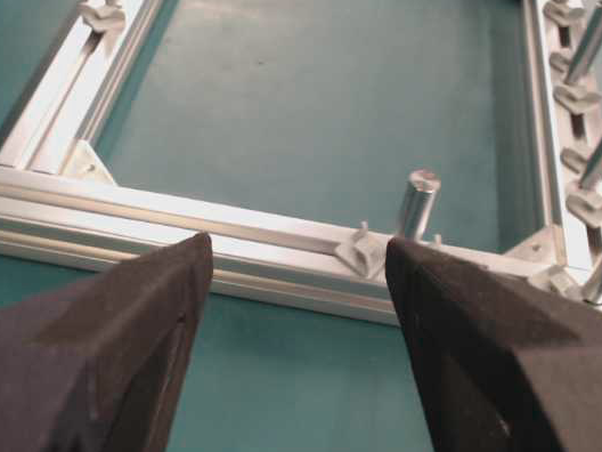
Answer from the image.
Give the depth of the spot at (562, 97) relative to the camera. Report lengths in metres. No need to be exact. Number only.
0.41
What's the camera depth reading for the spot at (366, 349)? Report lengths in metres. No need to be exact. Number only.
0.33
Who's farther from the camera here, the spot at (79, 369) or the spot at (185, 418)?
spot at (185, 418)
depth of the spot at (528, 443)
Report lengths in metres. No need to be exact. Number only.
0.08
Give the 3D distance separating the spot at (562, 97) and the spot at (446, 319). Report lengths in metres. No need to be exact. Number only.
0.34
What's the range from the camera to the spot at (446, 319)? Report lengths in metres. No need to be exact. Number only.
0.11
